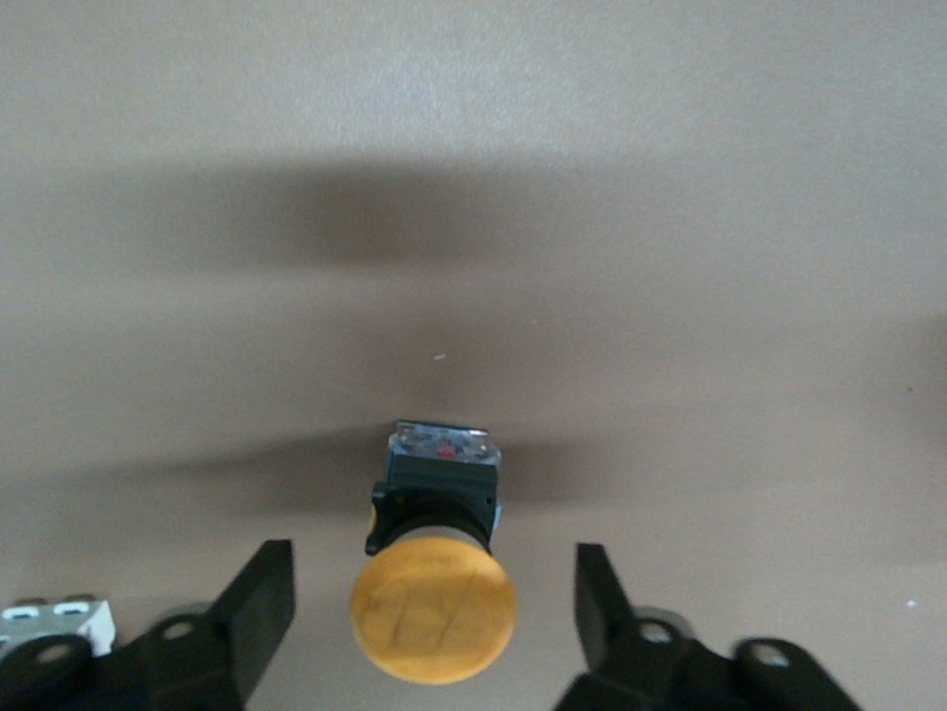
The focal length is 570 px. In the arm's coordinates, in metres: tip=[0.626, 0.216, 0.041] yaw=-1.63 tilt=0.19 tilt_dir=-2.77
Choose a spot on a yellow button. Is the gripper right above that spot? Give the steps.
Yellow button: pixel (432, 608)
Spot straight below the gripper: (439, 566)
Error right in the image ≈ -0.002 m
Error up in the image ≈ 0.014 m (as if seen from straight overhead; perspective puts the point's pixel below the landing spot)
Image right, in the arm's axes = (cos(yaw), sin(yaw)) = (cos(-1.63), sin(-1.63)) = (-0.059, -0.998)
Image up, in the arm's axes = (-sin(yaw), cos(yaw)) = (0.998, -0.059)
Move = error right * image right + error up * image up = -0.002 * (-0.059, -0.998) + 0.014 * (0.998, -0.059) = (0.014, 0.001) m
New position = tip + move = (0.626, 0.216) + (0.014, 0.001) = (0.640, 0.217) m
Length of the move = sqrt(0.014^2 + 0.001^2) = 0.014 m
Lined up (within 0.02 m)? 0.014 < 0.02, so yes
